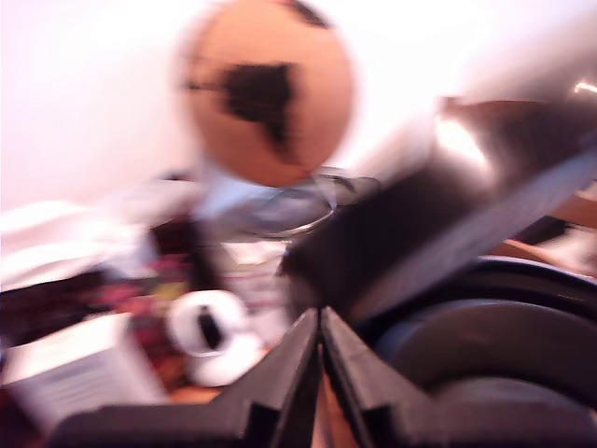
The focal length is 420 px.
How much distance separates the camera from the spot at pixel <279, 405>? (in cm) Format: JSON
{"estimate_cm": 7.8}

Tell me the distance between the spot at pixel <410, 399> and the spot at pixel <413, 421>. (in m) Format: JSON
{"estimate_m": 0.025}

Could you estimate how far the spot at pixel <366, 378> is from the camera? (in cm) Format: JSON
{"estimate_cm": 8.8}

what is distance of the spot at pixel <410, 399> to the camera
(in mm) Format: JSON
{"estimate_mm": 78}

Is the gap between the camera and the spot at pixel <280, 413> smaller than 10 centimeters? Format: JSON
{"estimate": true}

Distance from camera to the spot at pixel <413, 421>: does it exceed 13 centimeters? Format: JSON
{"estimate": false}

